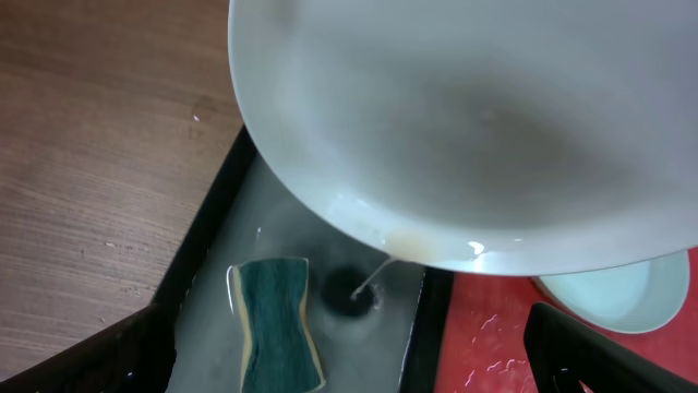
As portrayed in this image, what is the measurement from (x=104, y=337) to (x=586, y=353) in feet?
0.324

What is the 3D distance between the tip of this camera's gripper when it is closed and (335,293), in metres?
0.186

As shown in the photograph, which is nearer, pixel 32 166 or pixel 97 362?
pixel 97 362

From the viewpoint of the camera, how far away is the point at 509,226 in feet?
0.496

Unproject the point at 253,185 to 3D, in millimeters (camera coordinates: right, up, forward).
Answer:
(-80, 10, 294)

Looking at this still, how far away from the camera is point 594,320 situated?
307mm

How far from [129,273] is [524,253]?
0.256 m

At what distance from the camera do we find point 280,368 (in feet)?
0.730

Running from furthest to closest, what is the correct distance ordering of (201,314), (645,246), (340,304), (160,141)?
(160,141) > (340,304) > (201,314) > (645,246)

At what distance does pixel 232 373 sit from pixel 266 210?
0.398 ft

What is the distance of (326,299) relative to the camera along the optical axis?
0.273 meters

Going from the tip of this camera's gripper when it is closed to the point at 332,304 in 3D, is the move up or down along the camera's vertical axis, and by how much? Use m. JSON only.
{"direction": "down", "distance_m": 0.048}

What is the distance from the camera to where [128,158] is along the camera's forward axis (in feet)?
0.929

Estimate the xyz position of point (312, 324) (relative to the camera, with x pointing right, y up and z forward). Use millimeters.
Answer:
(-28, -95, 264)

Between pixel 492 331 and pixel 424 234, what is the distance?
18.2cm

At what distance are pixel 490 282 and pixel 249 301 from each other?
7.94 inches

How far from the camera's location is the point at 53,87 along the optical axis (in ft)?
0.962

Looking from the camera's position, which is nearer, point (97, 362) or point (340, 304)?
point (97, 362)

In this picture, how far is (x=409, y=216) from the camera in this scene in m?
0.162

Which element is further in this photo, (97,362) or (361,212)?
(361,212)

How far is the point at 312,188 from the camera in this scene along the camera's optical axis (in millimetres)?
159

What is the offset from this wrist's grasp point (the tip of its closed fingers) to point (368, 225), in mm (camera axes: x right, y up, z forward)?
(9, 21, 66)

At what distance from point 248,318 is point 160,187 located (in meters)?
0.129

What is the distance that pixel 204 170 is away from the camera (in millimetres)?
292

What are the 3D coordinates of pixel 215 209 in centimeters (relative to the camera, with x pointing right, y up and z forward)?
(-9.9, -0.9, 26.0)

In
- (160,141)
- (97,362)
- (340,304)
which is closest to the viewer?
(97,362)

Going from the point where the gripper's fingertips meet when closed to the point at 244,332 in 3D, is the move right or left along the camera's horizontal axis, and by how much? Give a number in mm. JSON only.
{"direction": "left", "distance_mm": 74}
